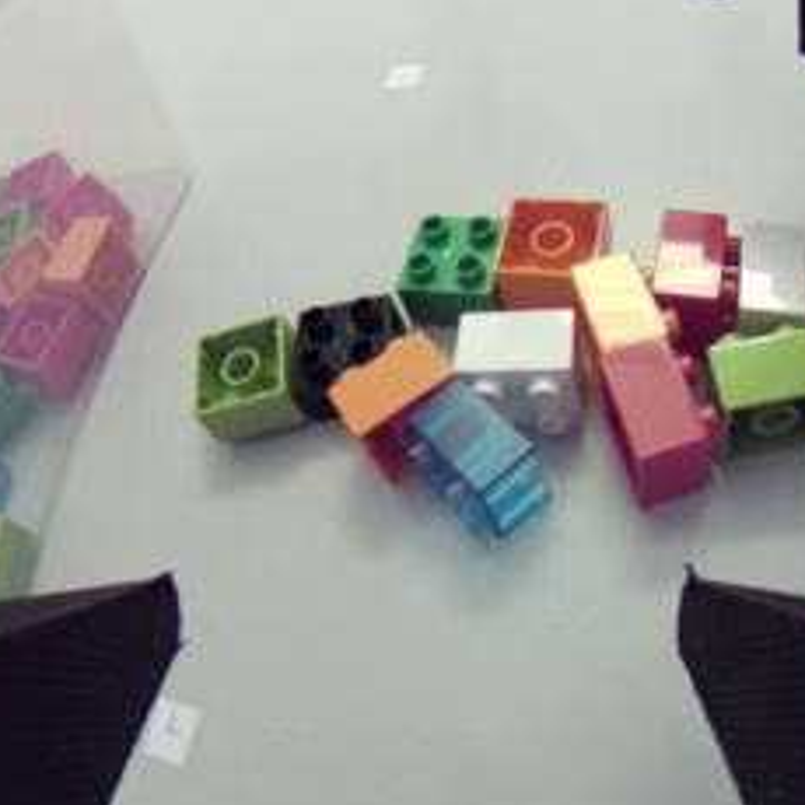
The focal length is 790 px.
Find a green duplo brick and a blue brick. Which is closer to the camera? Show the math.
Green duplo brick: pixel (243, 358), depth: about 25.1 cm
Blue brick: pixel (470, 449), depth: about 20.0 cm
Compare the depths: 20.0 < 25.1
Closer to the camera: blue brick
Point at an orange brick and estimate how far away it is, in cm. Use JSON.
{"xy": [554, 229], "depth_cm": 24.2}
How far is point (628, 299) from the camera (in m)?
0.209
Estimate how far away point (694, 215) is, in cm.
21.7
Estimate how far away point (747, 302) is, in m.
0.198
